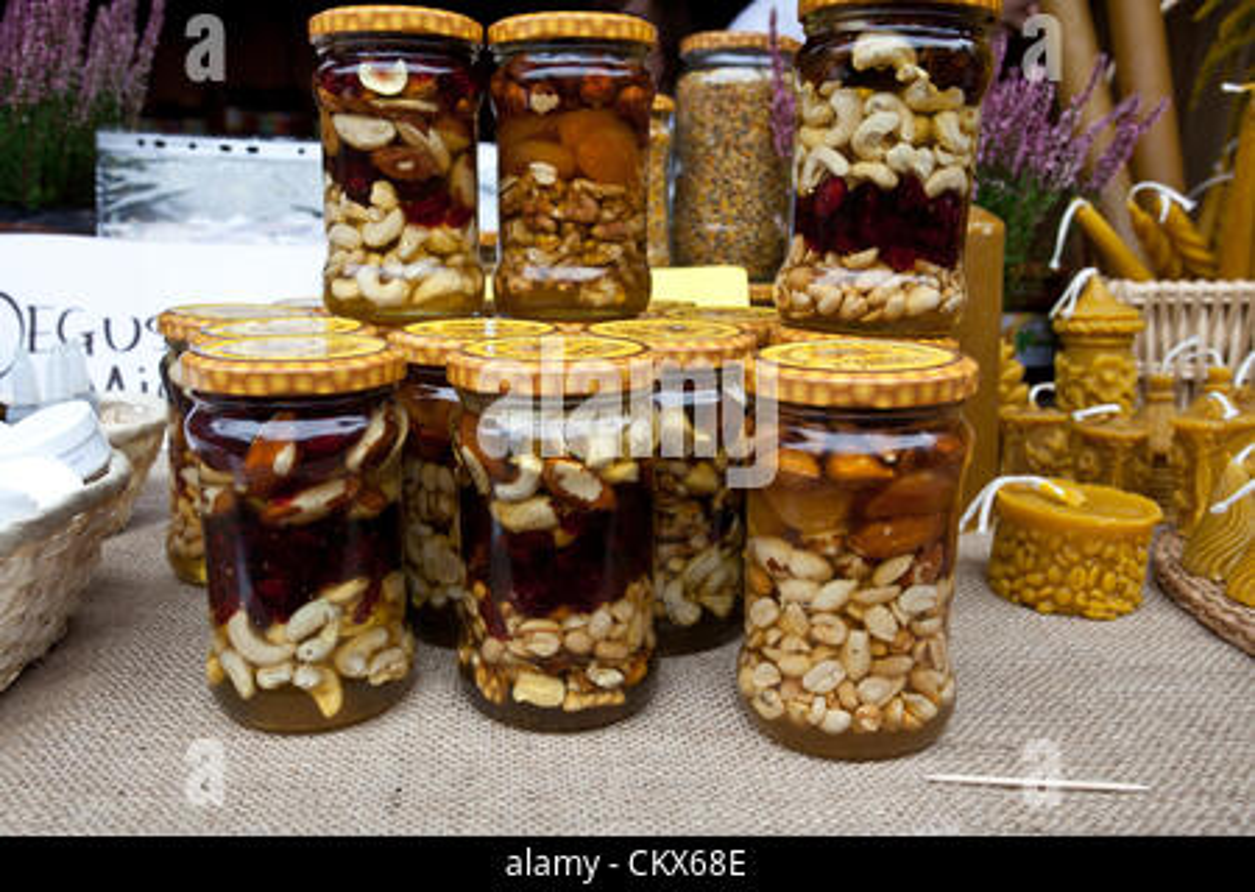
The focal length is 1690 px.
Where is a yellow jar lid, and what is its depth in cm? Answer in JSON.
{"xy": [865, 374], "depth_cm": 49.9}
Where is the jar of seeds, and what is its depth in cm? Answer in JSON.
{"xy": [729, 154], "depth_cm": 75.2}
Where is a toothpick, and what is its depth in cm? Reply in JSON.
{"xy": [1036, 784], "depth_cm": 51.2}
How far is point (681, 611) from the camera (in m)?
0.59
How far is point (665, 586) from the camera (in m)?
0.59
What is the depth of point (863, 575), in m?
0.51
